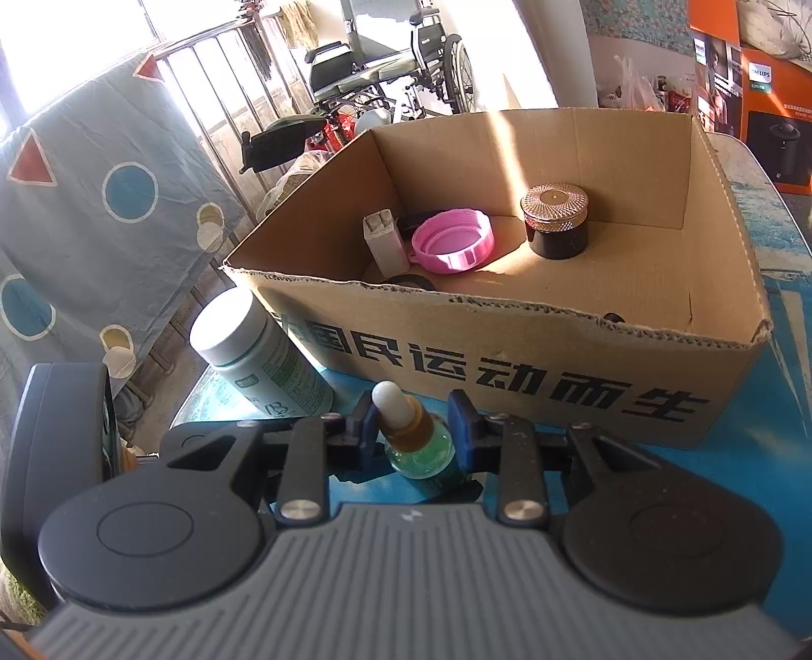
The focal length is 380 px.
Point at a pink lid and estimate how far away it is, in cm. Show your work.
Location: (446, 230)
Edge pixels: (414, 250), (492, 232)
Span in pixels = sqrt((492 - 414)**2 + (250 - 232)**2) = 80 px
Real span ~ 7.7 cm
Distance = focal length * real span / span in pixels = 380 * 7.7 / 80 = 36.6 cm
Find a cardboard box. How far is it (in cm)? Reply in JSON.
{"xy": [517, 333], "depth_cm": 15.6}
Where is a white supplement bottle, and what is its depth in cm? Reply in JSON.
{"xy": [235, 335], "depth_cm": 20.4}
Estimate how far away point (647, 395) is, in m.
0.147
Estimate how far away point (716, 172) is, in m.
0.159
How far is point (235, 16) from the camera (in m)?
1.295
